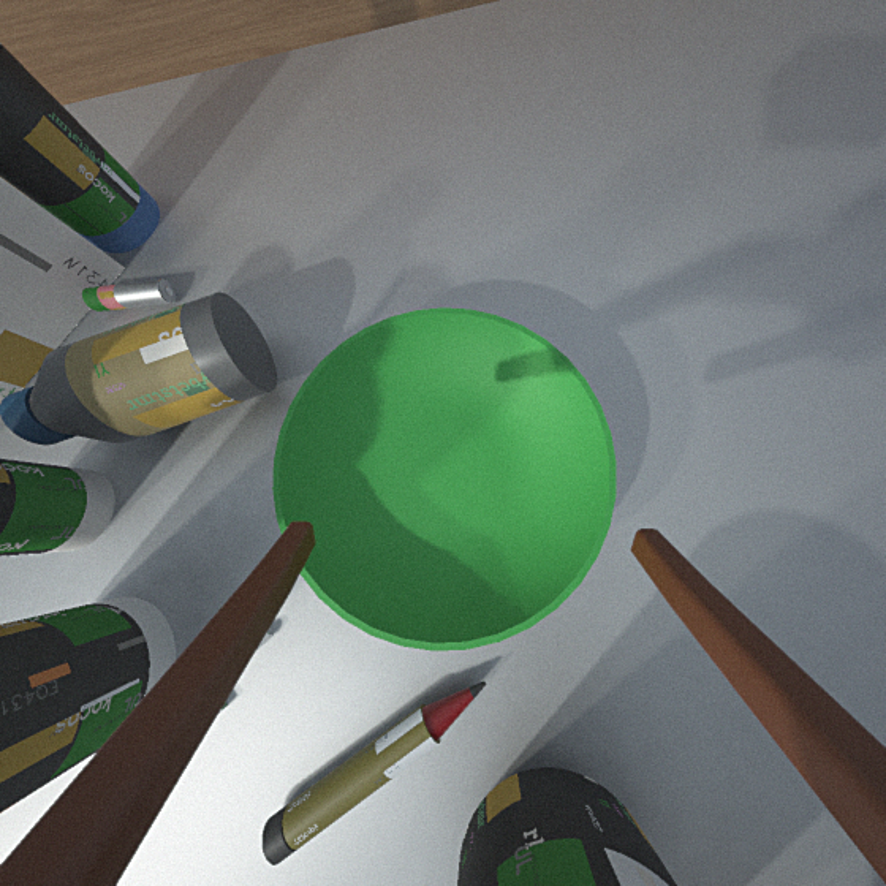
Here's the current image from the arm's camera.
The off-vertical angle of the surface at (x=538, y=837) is 3°.
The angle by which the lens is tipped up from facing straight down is 13°.
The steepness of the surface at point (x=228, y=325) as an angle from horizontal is 90°.
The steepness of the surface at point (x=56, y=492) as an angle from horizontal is 90°.
